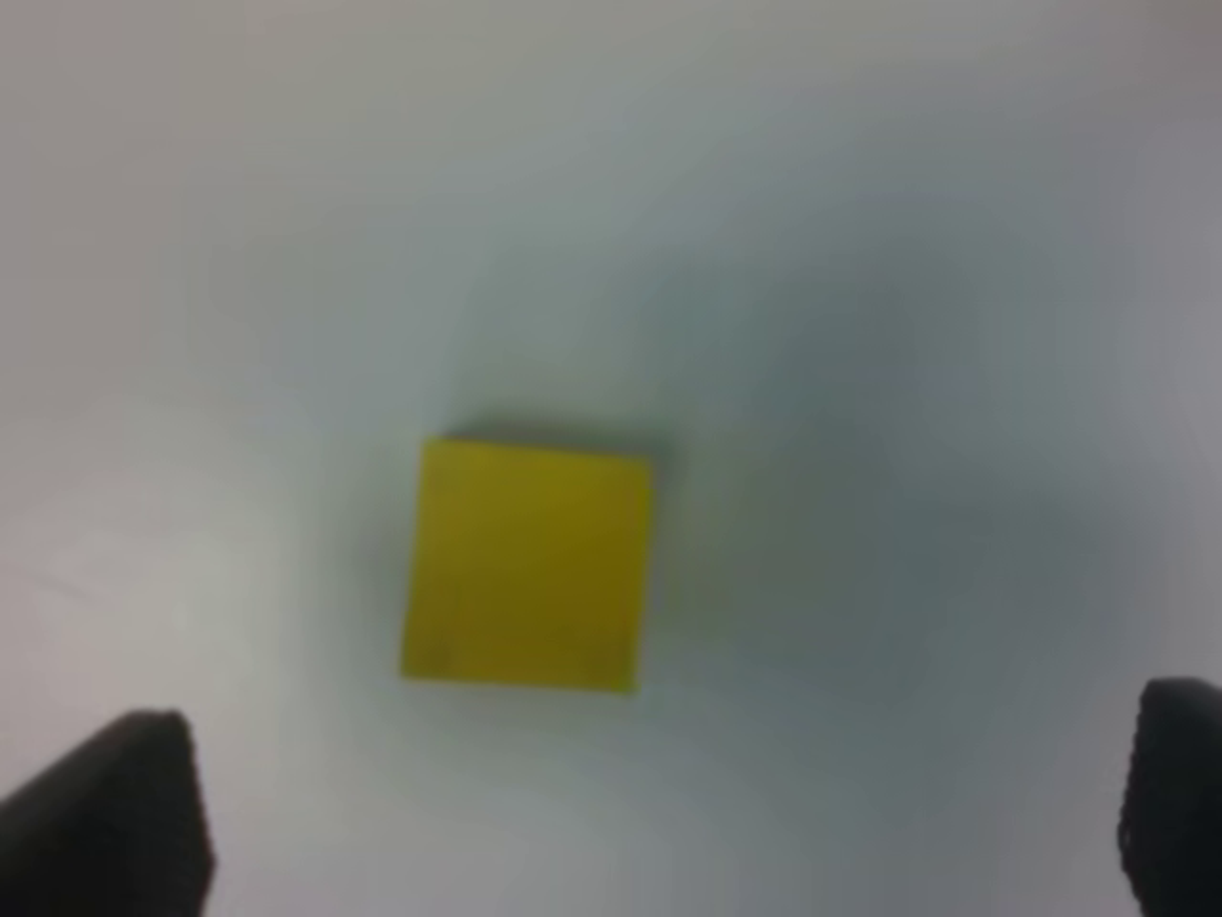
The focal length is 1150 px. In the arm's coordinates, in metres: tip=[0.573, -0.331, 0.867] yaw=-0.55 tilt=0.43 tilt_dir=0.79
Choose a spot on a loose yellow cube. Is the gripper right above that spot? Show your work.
Loose yellow cube: at (529, 562)
Going straight down, the gripper lands at: (591, 665)
Gap right in the image ≈ -0.010 m
Gap up in the image ≈ 0.017 m
Image right, in the arm's axes = (cos(yaw), sin(yaw)) = (cos(-0.55), sin(-0.55)) = (0.853, -0.523)
Image up, in the arm's axes = (-sin(yaw), cos(yaw)) = (0.523, 0.853)
Move = gap right × image right + gap up × image up = -0.010 × (0.853, -0.523) + 0.017 × (0.523, 0.853) = (0.000, 0.020) m
Target = tip + move = (0.573, -0.331) + (0.000, 0.020) = (0.573, -0.311) m
Length of the move = √(0.000² + 0.020²) = 0.02000 m
Lined up (within 0.02 m)? 0.02000 ≥ 0.02, so no
